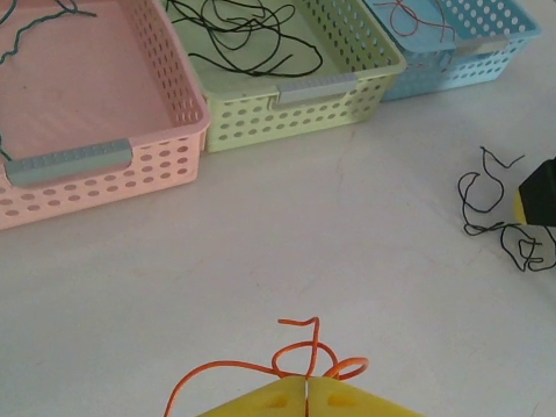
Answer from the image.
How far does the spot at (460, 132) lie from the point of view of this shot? 52.5 cm
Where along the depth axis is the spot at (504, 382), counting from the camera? 36.3 cm
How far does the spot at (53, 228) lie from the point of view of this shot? 37.5 cm
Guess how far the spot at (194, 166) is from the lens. 40.1 cm
